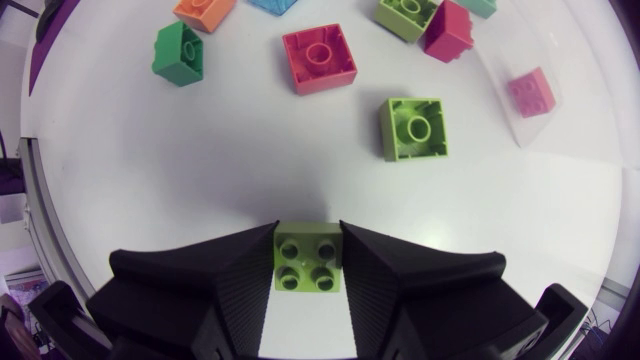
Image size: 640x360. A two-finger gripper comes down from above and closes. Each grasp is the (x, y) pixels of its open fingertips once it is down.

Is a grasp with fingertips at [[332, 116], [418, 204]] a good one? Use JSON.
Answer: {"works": false, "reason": "slips"}

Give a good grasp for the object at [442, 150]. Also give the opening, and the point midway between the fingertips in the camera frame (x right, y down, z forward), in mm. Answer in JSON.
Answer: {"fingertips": [[356, 128], [449, 136]], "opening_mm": 59, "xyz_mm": [54, -20, 120]}

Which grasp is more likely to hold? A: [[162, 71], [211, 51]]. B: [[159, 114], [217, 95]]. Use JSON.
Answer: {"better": "A", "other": "misses"}

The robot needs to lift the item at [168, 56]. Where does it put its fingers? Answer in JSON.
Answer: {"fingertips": [[157, 86], [219, 43]]}

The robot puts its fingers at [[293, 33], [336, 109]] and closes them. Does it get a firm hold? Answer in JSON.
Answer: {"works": true}

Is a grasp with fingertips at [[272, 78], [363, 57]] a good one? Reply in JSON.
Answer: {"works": true}

